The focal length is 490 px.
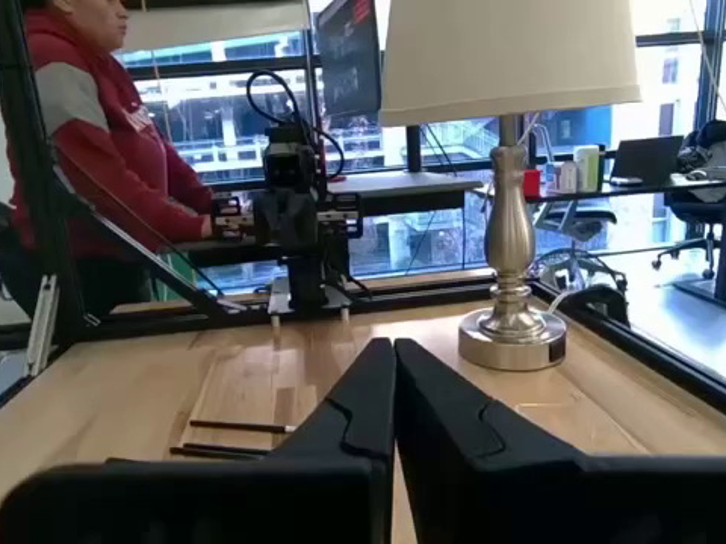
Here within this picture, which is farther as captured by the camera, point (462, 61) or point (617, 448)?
point (462, 61)

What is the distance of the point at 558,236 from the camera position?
3.344 metres

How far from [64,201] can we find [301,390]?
44.8cm

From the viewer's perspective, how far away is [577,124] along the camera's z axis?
3.317 meters

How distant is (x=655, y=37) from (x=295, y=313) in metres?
3.724

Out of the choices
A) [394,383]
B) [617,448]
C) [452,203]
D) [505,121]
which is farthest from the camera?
[452,203]

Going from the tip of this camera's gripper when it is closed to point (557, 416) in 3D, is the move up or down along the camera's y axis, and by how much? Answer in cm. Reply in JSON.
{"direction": "down", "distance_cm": 11.6}

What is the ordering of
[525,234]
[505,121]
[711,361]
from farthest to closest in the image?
1. [711,361]
2. [525,234]
3. [505,121]

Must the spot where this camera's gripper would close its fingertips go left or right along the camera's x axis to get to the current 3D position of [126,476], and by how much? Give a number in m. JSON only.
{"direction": "left", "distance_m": 0.025}

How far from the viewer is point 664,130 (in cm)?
348.2

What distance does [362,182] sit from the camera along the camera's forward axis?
1380 millimetres

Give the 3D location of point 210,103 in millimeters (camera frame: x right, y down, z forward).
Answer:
(-1079, -1195, 3448)

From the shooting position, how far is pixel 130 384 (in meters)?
0.582

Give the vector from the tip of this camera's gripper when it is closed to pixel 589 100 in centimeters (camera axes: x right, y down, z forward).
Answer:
(18.3, -16.4, 30.7)

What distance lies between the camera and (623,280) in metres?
3.269

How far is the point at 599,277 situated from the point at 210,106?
2.926 metres

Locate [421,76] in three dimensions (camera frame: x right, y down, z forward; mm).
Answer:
(55, -185, 465)

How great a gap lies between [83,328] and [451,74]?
0.635 metres

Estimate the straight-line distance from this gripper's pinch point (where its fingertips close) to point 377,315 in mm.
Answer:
655

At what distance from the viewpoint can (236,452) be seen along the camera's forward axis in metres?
0.434

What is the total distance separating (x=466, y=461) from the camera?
6.0 cm

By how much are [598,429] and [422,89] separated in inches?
13.65

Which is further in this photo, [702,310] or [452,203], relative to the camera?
[702,310]

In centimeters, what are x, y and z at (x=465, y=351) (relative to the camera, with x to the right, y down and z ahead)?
(12.3, 9.6, 59.3)

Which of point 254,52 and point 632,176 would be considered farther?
point 254,52

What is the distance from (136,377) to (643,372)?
58.7 centimetres

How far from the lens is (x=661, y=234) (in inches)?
141.08
